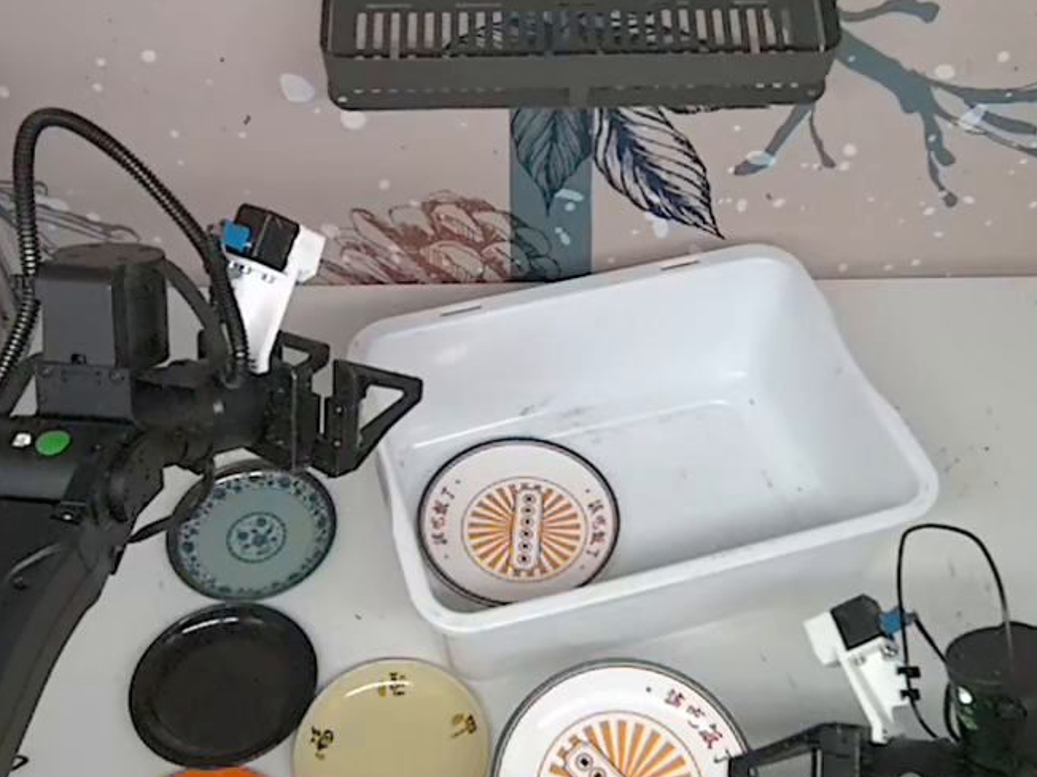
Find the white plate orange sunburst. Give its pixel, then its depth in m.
(492, 575), 1.003 m
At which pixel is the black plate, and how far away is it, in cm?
(209, 687), 92.8 cm
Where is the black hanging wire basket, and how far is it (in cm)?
(745, 21), 95.4 cm
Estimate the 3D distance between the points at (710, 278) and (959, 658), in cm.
47.9
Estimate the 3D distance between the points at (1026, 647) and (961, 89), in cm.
64.0
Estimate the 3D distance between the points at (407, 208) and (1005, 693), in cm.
77.2
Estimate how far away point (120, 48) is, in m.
1.06
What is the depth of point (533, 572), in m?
1.00
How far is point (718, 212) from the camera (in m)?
1.21
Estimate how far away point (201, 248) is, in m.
0.66
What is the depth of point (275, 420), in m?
0.68
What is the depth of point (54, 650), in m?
0.52
